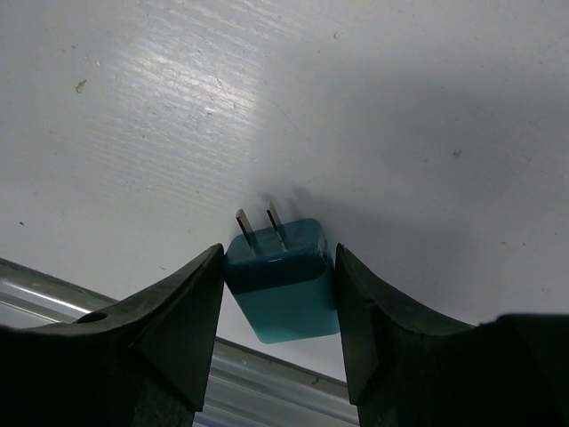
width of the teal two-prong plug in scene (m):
0.043
